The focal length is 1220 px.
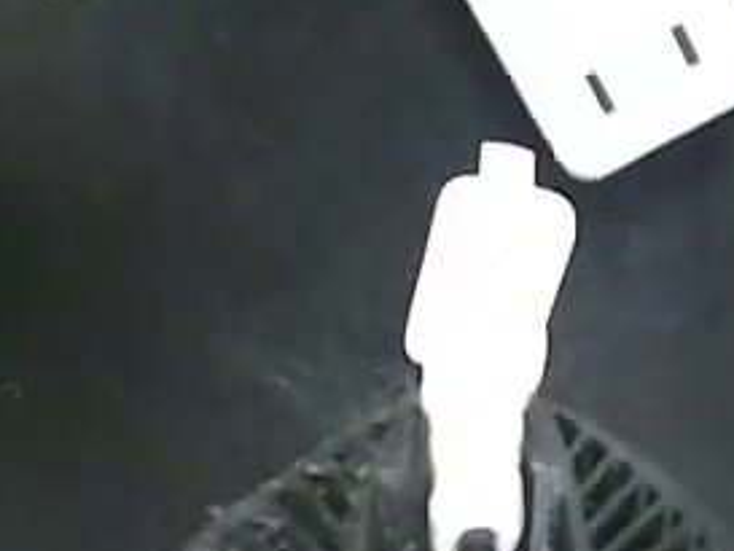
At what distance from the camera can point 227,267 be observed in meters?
0.18

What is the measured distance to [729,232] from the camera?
16.9 centimetres

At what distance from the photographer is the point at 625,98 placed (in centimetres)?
15.1

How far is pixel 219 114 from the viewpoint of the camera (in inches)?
6.91

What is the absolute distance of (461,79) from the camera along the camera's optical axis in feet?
0.55

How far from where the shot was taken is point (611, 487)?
0.11 m

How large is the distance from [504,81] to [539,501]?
0.244 ft

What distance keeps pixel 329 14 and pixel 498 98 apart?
2.6 centimetres

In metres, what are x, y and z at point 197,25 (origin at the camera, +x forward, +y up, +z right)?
(0.172, 0.034, -0.023)

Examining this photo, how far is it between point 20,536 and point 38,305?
1.52 inches

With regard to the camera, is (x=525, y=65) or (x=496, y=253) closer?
(x=496, y=253)

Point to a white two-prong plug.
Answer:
(490, 291)

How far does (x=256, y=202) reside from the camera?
17.8 centimetres

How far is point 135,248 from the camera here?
183 mm

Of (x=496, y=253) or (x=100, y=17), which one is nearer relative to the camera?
(x=496, y=253)

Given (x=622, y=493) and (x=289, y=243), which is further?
(x=289, y=243)

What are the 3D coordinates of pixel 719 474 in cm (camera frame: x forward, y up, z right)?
(17.9, -3.0, 5.3)
